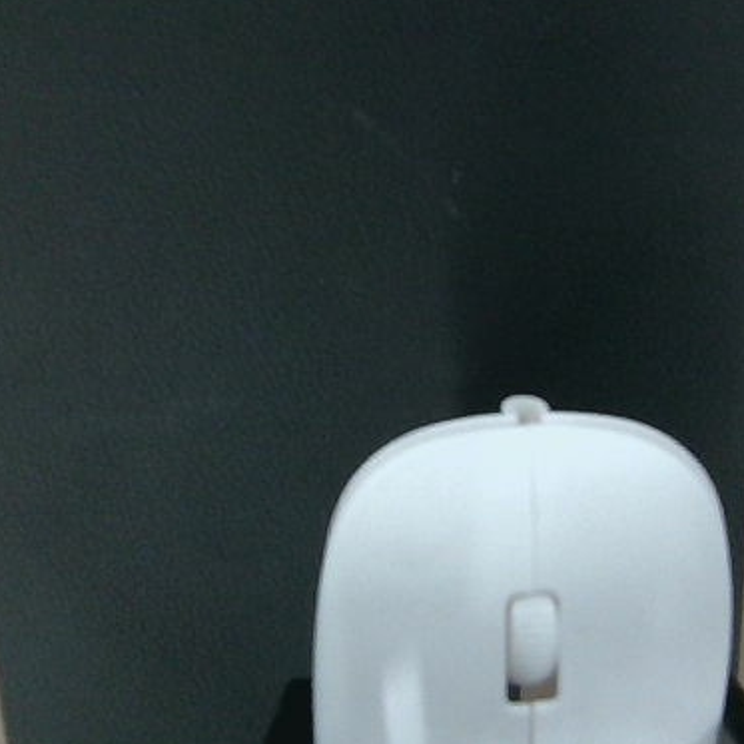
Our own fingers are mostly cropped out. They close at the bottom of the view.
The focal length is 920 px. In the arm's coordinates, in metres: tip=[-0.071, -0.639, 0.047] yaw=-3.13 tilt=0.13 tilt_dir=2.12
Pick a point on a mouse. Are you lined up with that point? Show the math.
Mouse: at (525, 595)
Where the gripper would land: (509, 727)
Gap right in the picture ≈ -0.003 m
Gap up in the picture ≈ 0.040 m
Picture right, in the arm's axes = (cos(yaw), sin(yaw)) = (cos(-3.13), sin(-3.13)) = (-1.000, -0.012)
Picture up, in the arm's axes = (-sin(yaw), cos(yaw)) = (0.012, -1.000)
Move = gap right × picture right + gap up × picture up = -0.003 × (-1.000, -0.012) + 0.040 × (0.012, -1.000) = (0.003, -0.040) m
Goal = tip + move = (-0.071, -0.639) + (0.003, -0.040) = (-0.068, -0.679) m
Distance to move = √(0.003² + (-0.040)²) = 0.040 m
Lined up (within 0.02 m)? 0.040 ≥ 0.02, so no
